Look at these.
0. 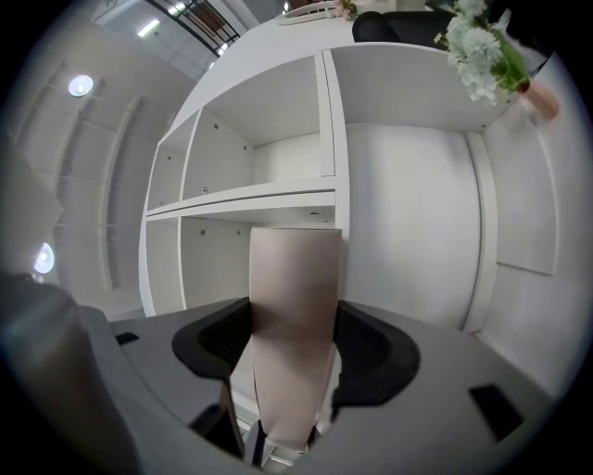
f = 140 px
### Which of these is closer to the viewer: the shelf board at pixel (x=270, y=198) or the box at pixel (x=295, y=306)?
box

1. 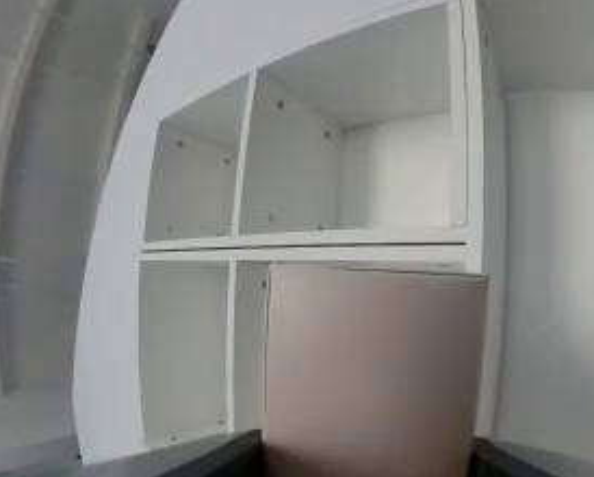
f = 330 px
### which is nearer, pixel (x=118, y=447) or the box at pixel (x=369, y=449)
box at pixel (x=369, y=449)

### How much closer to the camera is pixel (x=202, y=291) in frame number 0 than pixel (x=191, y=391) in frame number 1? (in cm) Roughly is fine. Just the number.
43

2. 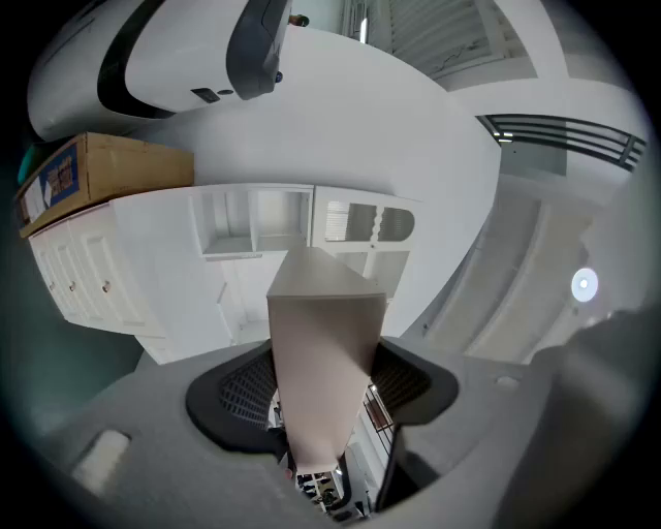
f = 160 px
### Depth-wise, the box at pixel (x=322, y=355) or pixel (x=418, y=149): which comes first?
box at pixel (x=322, y=355)

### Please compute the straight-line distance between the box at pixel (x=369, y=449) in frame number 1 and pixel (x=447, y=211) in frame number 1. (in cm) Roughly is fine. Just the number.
51

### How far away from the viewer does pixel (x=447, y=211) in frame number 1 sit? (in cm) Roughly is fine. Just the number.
51

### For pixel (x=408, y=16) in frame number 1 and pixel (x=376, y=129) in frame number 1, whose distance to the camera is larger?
pixel (x=376, y=129) in frame number 1

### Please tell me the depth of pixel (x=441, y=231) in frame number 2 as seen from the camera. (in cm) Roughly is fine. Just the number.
133

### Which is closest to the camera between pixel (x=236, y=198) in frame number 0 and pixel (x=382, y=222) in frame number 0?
pixel (x=236, y=198) in frame number 0

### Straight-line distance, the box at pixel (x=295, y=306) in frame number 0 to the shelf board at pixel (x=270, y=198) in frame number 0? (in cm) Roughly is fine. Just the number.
13

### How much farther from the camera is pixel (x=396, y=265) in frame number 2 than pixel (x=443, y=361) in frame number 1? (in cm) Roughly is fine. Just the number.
100

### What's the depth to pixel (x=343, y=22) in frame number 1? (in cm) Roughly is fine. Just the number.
40

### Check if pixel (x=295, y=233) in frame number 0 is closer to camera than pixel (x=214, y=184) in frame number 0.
yep

